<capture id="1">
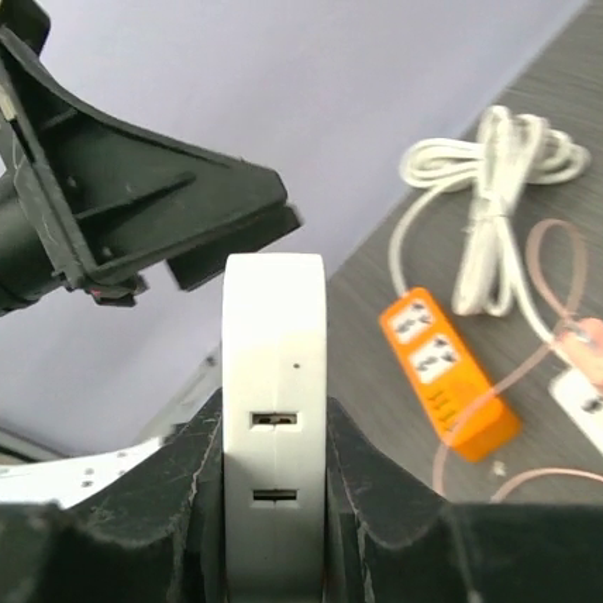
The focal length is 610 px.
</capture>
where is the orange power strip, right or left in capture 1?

Right.

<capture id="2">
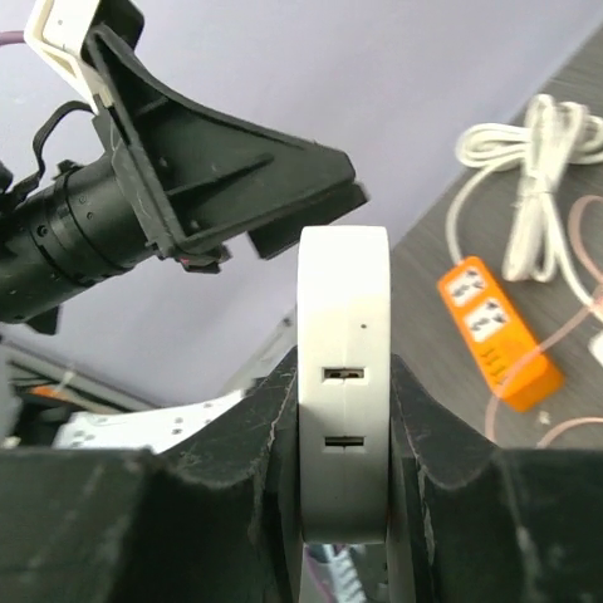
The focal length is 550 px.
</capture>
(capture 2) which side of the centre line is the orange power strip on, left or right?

Right.

